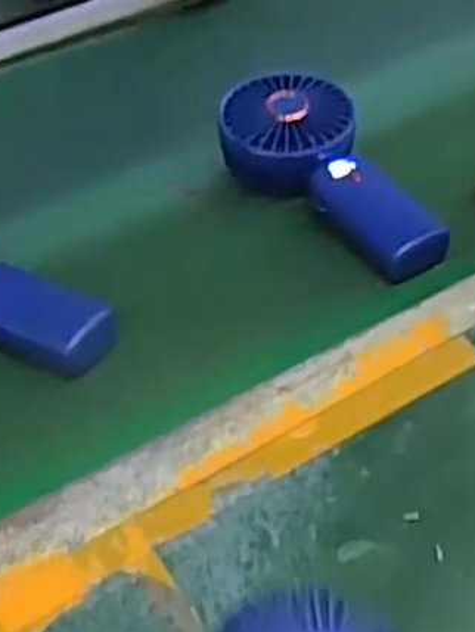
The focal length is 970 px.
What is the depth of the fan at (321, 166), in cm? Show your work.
Edges: (249, 79), (400, 282)
True span ≈ 15.5 cm
Apparent span = √((400 − 249)² + (282 − 79)²) = 253 px
Depth = focal length × true span ÷ apparent span = 970 × 15.5 ÷ 253 = 59.4 cm
